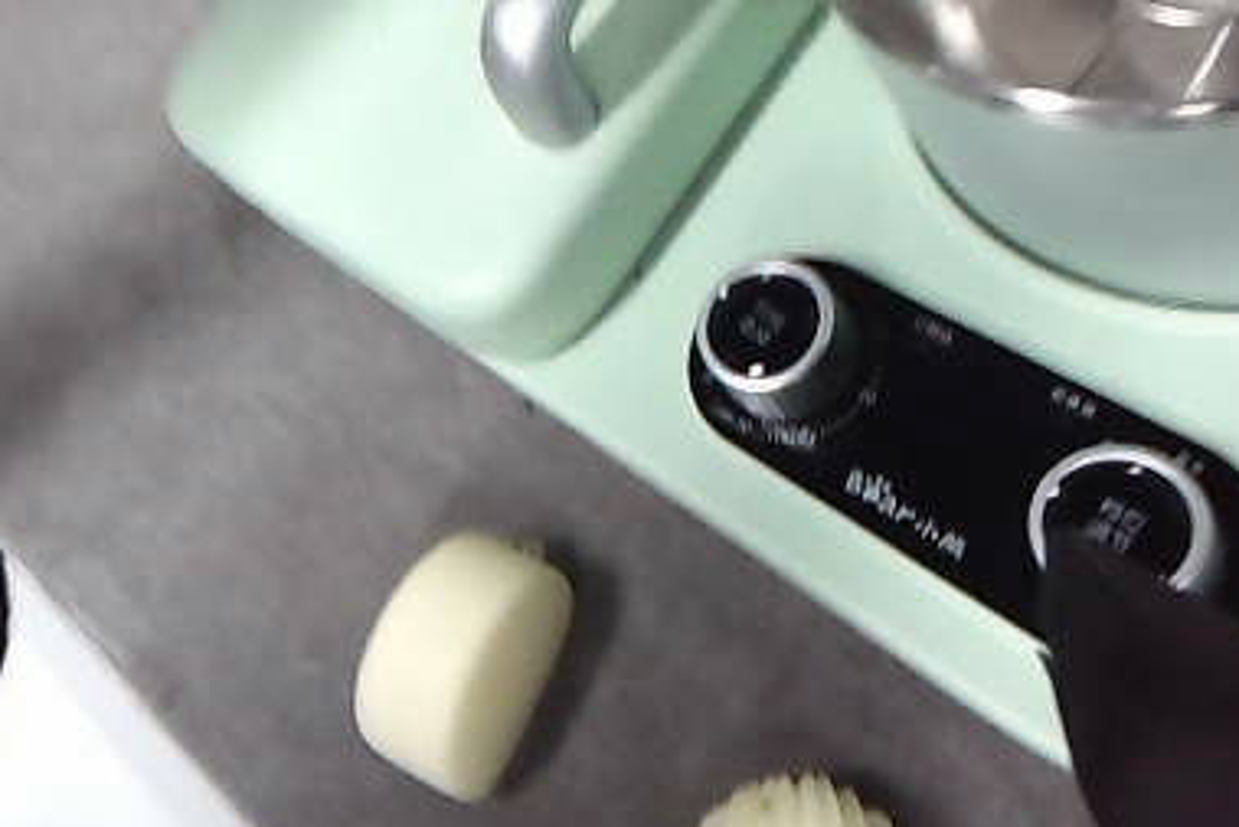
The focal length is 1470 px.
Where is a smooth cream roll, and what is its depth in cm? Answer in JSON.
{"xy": [462, 665], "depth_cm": 36.8}
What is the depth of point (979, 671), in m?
0.30
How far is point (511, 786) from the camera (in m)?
0.39
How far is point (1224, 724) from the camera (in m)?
0.09
